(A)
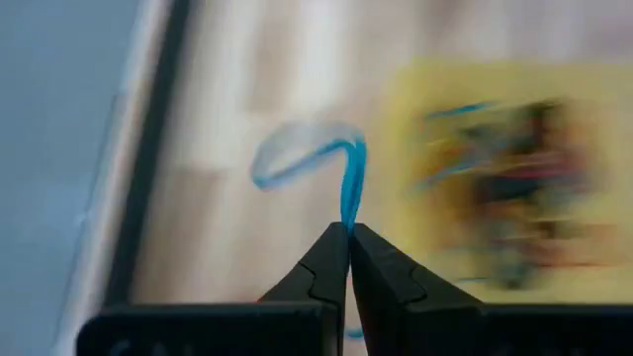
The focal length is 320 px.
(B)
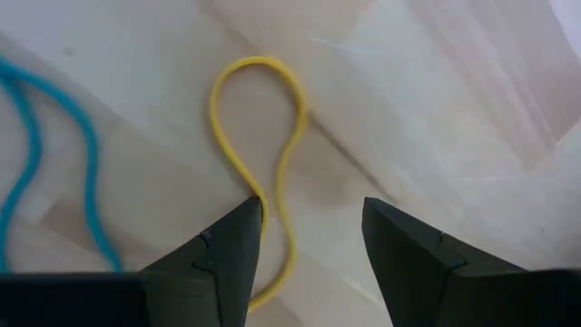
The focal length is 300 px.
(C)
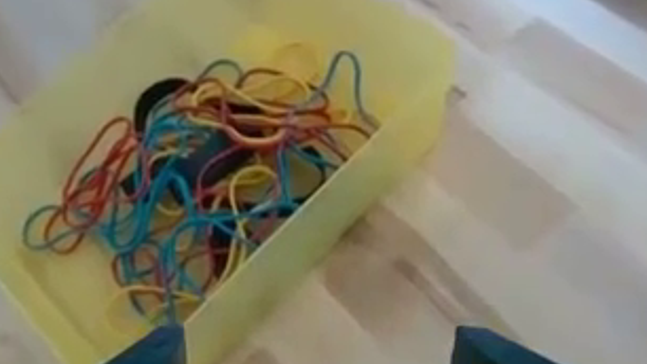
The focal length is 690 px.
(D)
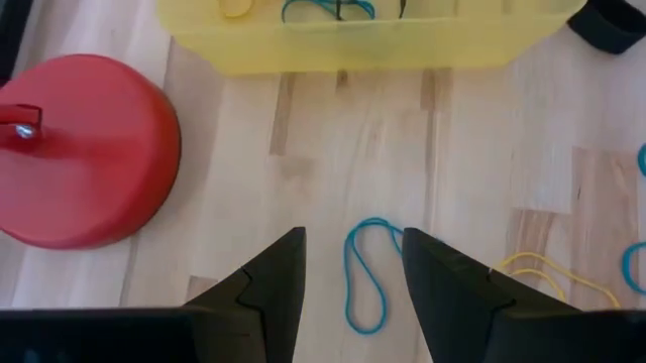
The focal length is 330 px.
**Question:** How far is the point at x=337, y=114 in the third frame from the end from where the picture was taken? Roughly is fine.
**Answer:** The distance between the lens and the point at x=337, y=114 in the third frame from the end is 100 millimetres.

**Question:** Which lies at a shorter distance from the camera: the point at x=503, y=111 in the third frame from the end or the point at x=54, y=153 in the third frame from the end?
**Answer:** Between the point at x=54, y=153 in the third frame from the end and the point at x=503, y=111 in the third frame from the end, the nearer to the camera turns out to be the point at x=54, y=153 in the third frame from the end.

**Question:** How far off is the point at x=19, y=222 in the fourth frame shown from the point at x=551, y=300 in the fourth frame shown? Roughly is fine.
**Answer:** The vector from the point at x=551, y=300 in the fourth frame shown to the point at x=19, y=222 in the fourth frame shown has a length of 293 millimetres.

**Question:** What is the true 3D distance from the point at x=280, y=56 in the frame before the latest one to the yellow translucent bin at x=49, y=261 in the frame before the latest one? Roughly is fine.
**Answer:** The vector from the point at x=280, y=56 in the frame before the latest one to the yellow translucent bin at x=49, y=261 in the frame before the latest one has a length of 203 millimetres.

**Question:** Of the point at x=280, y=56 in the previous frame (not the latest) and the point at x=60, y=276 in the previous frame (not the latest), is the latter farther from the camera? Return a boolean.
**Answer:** false

